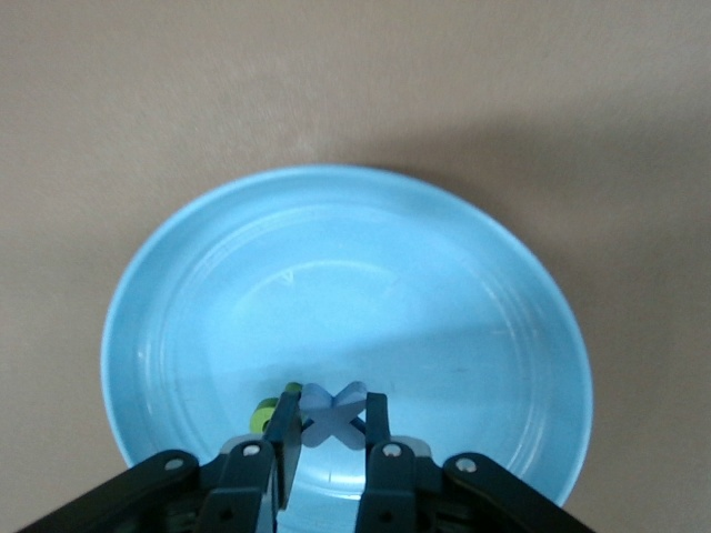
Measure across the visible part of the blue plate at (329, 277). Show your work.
Physical size ≈ 17.9 cm
Opposite edges: (112, 304), (583, 346)
Size in pixels = √((583 − 112)² + (346 − 304)²) = 473 px
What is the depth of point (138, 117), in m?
0.176
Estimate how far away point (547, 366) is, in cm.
17.0
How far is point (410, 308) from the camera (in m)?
0.182
